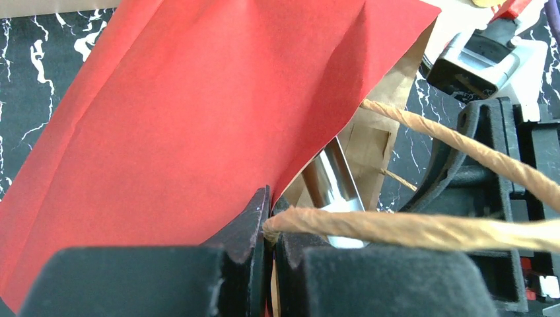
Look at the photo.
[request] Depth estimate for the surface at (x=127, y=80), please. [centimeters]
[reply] 17.8cm
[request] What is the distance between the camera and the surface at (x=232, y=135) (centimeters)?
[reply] 16.4cm
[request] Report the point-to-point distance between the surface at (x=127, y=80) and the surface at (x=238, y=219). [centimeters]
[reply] 13.1cm
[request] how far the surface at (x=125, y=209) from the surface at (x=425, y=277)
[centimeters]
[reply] 17.5cm
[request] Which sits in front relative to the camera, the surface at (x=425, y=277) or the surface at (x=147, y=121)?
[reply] The surface at (x=425, y=277)
